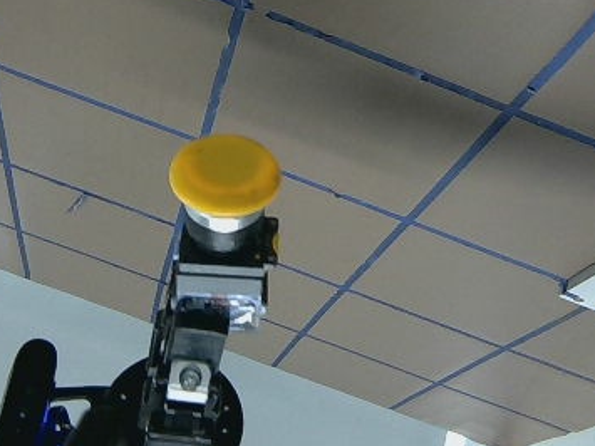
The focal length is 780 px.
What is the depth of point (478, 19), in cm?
57.1
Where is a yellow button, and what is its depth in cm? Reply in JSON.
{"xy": [225, 176], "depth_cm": 33.1}
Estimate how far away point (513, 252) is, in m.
0.85
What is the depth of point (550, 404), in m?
1.22
